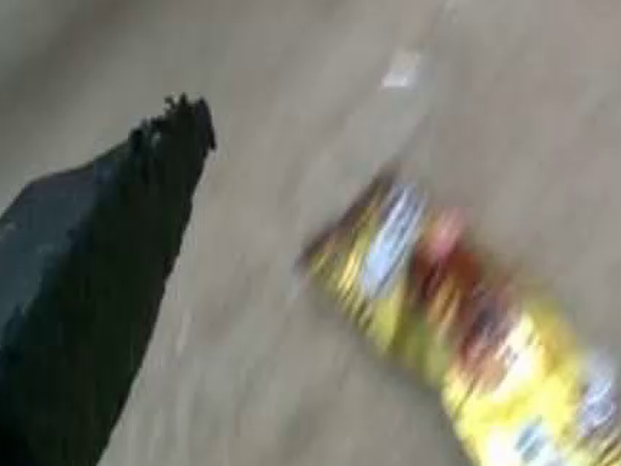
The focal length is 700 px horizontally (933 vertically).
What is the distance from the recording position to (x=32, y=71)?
60.1cm

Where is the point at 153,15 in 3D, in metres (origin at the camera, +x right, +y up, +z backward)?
(-0.126, 0.135, -0.593)

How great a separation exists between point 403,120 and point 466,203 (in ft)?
0.238

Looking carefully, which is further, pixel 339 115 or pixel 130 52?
pixel 130 52

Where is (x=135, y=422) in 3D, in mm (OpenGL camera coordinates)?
(-86, -71, -387)

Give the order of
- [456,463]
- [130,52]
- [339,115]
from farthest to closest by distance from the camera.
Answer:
[130,52], [339,115], [456,463]

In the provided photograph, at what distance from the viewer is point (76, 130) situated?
1.765 feet

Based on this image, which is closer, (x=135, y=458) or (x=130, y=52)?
(x=135, y=458)

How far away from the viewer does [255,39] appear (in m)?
0.532

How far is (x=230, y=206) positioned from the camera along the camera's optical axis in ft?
1.461

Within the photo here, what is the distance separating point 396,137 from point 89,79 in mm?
265

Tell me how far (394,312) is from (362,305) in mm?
20

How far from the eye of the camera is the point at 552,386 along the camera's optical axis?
301 millimetres

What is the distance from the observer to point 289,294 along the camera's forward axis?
1.292 feet

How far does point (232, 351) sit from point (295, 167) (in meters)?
0.101

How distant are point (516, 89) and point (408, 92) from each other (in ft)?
0.233

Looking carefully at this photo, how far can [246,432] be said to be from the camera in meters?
0.359

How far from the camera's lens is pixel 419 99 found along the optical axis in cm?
44.0

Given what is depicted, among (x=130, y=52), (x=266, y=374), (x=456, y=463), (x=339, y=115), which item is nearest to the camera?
(x=456, y=463)

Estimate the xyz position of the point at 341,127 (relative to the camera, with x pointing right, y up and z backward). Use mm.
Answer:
(21, 51, -451)

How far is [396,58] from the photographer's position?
1.542ft

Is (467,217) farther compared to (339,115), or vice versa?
(339,115)
